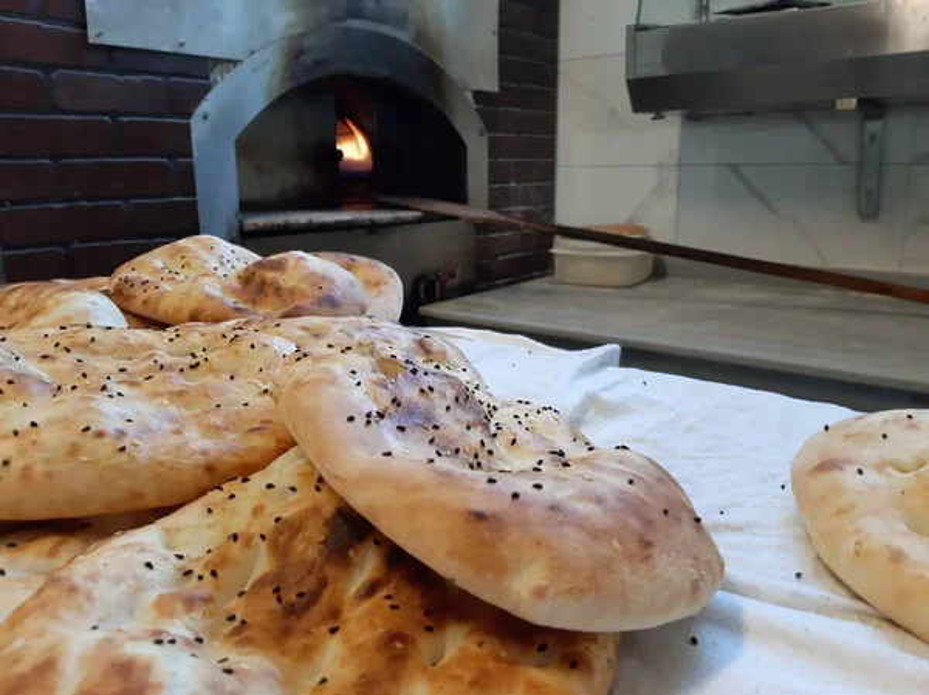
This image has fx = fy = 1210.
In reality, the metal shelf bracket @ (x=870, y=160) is 3.9 cm wide.
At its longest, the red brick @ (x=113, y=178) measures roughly 19.6 cm.
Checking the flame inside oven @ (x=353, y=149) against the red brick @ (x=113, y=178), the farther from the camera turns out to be the flame inside oven.
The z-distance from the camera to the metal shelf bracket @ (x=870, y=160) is 256.1 cm.
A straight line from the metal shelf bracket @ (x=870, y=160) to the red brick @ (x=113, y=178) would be 154.1 cm long.
